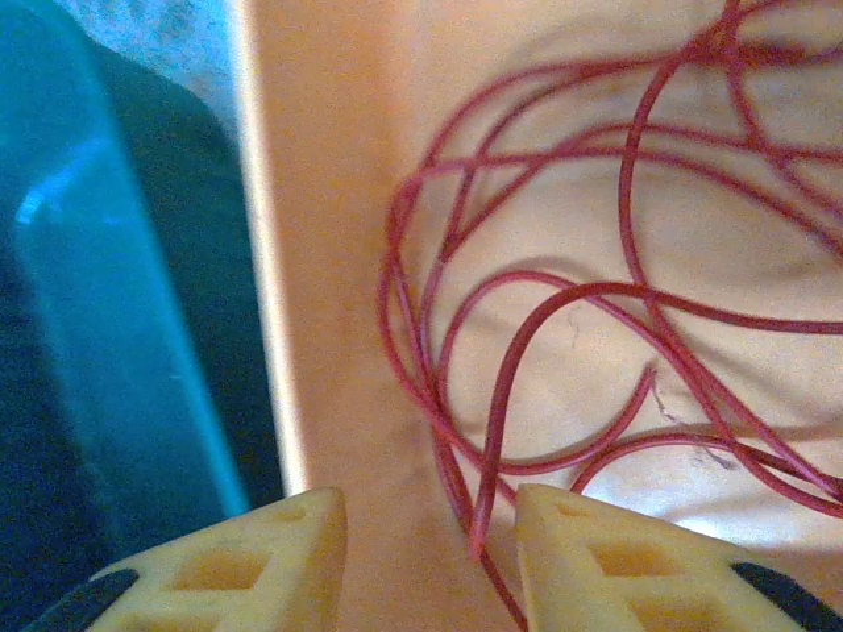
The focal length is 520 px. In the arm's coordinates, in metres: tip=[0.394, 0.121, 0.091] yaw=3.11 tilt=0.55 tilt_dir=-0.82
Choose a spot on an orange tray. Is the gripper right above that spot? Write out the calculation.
Orange tray: pixel (316, 263)
Spot straight below the gripper: (524, 413)
Offset right in the picture ≈ -0.041 m
Offset up in the picture ≈ 0.047 m
Picture right, in the arm's axes = (cos(yaw), sin(yaw)) = (cos(3.11), sin(3.11)) = (-1.000, 0.032)
Picture up, in the arm's axes = (-sin(yaw), cos(yaw)) = (-0.032, -1.000)
Move = offset right × picture right + offset up × picture up = -0.041 × (-1.000, 0.032) + 0.047 × (-0.032, -1.000) = (0.039, -0.048) m
New position = tip + move = (0.394, 0.121) + (0.039, -0.048) = (0.433, 0.073) m
Distance to move = √(0.039² + (-0.048)²) = 0.062 m
Lined up (within 0.02 m)? 0.062 ≥ 0.02, so no
